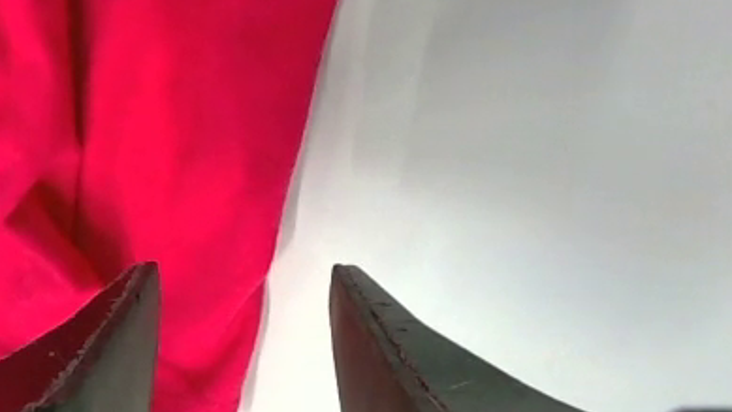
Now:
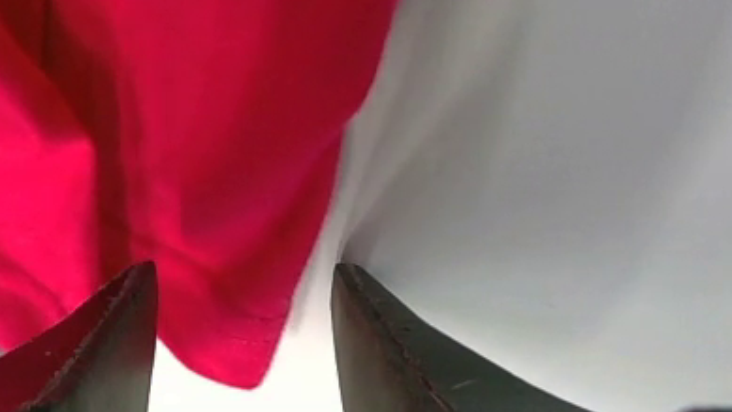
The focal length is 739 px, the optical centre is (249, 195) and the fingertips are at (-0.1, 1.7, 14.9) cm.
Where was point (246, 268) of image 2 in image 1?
[210, 369]
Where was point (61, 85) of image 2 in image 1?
[85, 254]
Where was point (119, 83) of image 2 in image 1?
[124, 248]
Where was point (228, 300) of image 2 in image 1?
[198, 391]
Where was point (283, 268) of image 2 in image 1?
[234, 369]
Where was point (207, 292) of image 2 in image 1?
[184, 386]
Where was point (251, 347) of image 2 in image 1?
out of view
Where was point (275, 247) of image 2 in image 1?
[228, 355]
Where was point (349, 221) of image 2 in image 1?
[276, 336]
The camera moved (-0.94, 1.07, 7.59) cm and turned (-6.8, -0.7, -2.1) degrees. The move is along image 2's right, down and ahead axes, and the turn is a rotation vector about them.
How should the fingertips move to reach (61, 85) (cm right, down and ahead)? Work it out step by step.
Same point in image 1: (85, 254)
Lens distortion: small
Without the rotation = (85, 254) rotated by (6.8, 0.7, 2.1) degrees = (94, 160)
Shift in y = 160 - 85 = 75 px
Pixels from centre = 160 - 195 = -35 px
Depth = (focal length · move down - pixels from centre · move ahead) / shift = (739 · 1.07 - (-35) · 7.59) / 75 = (790.73 - (-265.65)) / 75 = 1056.38 / 75 = 14.1 cm
Right of the camera = (x - centre x) · depth / focal length = (61 - 249) · 14.1 / 739 = -3.6 cm
Down from the camera = (y - centre y) · depth / focal length = (85 - 195) · 14.1 / 739 = -2.1 cm
Offset = (right, down, depth) - fingertips = (-3.6, -2.1, 14.1) - (-0.1, 1.7, 14.9) = (-3.5, -3.8, -0.8) cm
Between the fingers? no
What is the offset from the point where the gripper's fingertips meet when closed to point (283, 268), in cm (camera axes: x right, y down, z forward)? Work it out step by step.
Same point in image 1: (234, 369)
Lens distortion: small
Without the rotation = (234, 369) rotated by (6.8, 0.7, 2.1) degrees = (239, 278)
Shift in x = 239 - 283 = -44 px
Pixels from centre = 239 - 249 = -10 px
Depth = (focal length · move right - pixels from centre · move ahead) / shift = (739 · (-0.94) - (-10) · 7.59) / (-44) = (-694.66 - (-75.9)) / (-44) = -618.76 / (-44) = 14.1 cm
Right of the camera = (x - centre x) · depth / focal length = (283 - 249) · 14.1 / 739 = 0.6 cm
Down from the camera = (y - centre y) · depth / focal length = (268 - 195) · 14.1 / 739 = 1.4 cm
Offset = (right, down, depth) - fingertips = (0.6, 1.4, 14.1) - (-0.1, 1.7, 14.9) = (0.7, -0.3, -0.8) cm
Between the fingers? yes
